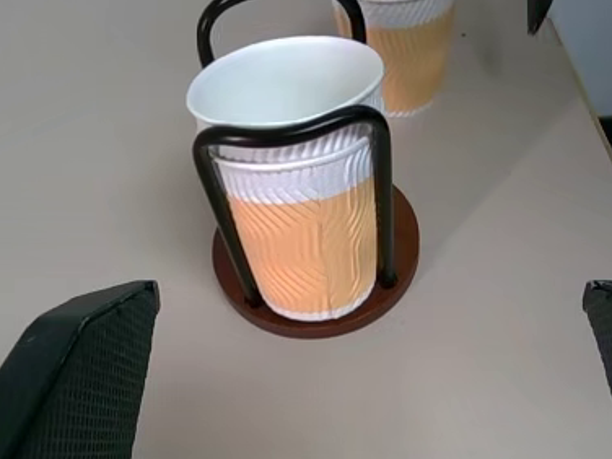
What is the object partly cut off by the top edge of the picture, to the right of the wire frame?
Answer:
It is a white and orange paper cup with a rippled surface.
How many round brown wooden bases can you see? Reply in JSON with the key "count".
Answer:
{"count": 1}
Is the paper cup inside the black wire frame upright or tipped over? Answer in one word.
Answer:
Upright
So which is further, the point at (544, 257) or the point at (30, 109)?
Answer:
The more distant is the point at (30, 109).
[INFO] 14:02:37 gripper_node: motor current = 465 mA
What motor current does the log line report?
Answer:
465 mA
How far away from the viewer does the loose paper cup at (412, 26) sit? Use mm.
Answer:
The camera is 319 millimetres from the loose paper cup at (412, 26).
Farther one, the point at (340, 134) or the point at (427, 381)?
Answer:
Probably the point at (427, 381).
